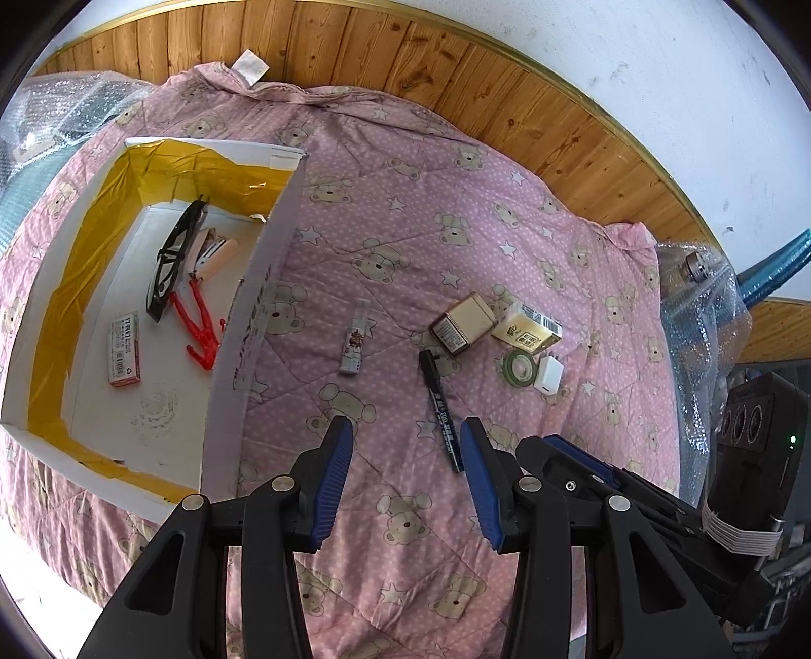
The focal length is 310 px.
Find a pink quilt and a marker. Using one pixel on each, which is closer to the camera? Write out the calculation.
Pink quilt: at (456, 203), depth ≈ 42.4 cm
Marker: at (440, 410), depth ≈ 31.3 cm
Compare the depths: 31.3 < 42.4
Answer: marker
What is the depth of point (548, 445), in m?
0.144
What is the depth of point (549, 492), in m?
0.071
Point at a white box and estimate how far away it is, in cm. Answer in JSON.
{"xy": [254, 314], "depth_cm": 22.1}
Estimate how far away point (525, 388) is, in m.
0.367
